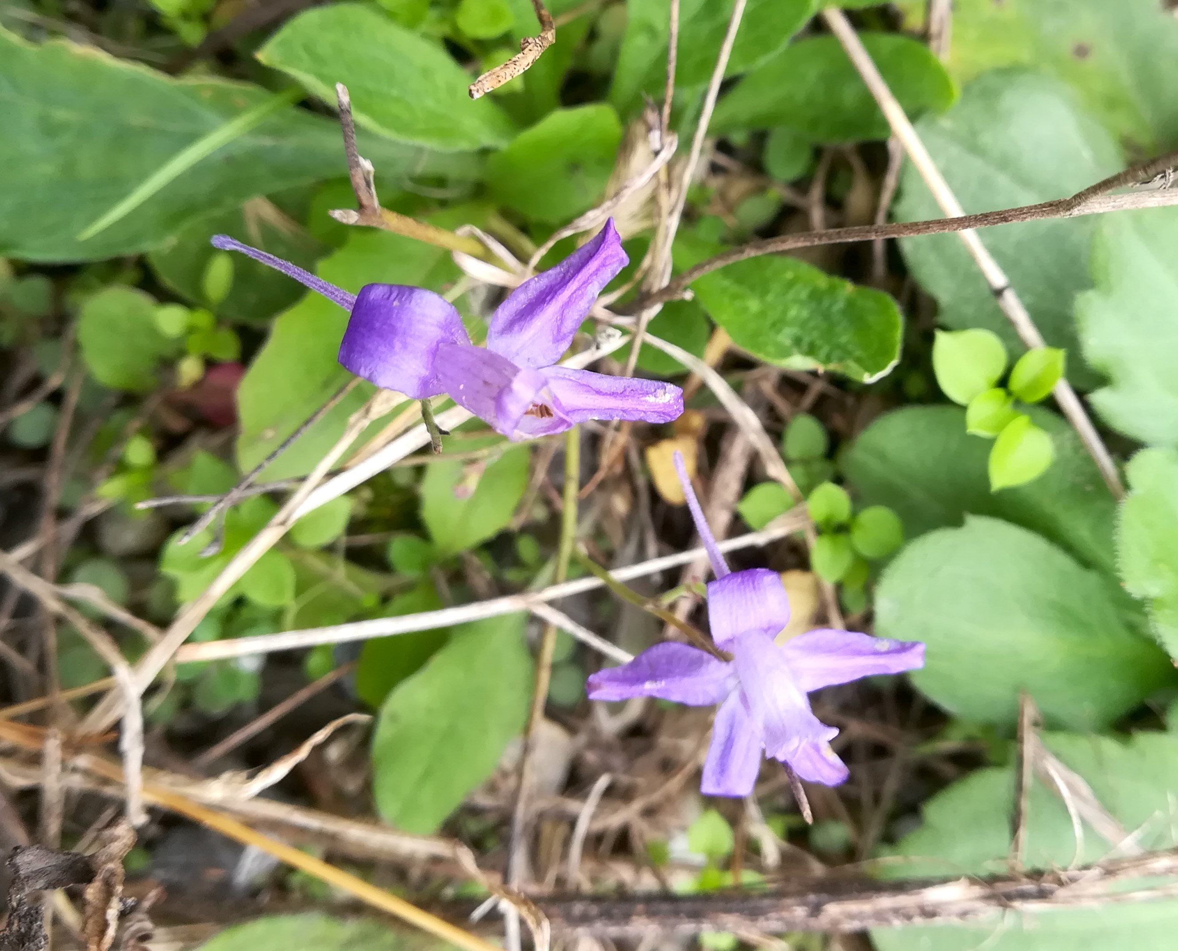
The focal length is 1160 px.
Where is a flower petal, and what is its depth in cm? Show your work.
Location: (555, 302)
Edges: (502, 356), (620, 238)
Size in pixels = √((620 − 502)² + (356 − 238)²) = 167 px
Actual size ≈ 1.0 cm
Distance = focal length × actual size ÷ size in pixels = 1160 × 1.0 ÷ 167 = 6.9 cm
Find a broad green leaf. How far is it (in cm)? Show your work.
Location: (1004, 174)
Edges: (1009, 348), (1011, 71)
Size in pixels = √((1011 − 1009)² + (348 − 71)²) = 277 px
Actual size ≈ 2.6 cm
Distance = focal length × actual size ÷ size in pixels = 1160 × 2.6 ÷ 277 = 10.9 cm
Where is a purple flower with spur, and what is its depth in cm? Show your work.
Location: (509, 357)
Edges: (212, 240), (682, 392)
Size in pixels = √((682 − 212)² + (392 − 240)²) = 494 px
Actual size ≈ 2.9 cm
Distance = focal length × actual size ÷ size in pixels = 1160 × 2.9 ÷ 494 = 6.8 cm
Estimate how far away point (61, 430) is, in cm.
11.1
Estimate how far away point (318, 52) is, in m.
0.088
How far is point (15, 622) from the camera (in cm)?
11.2
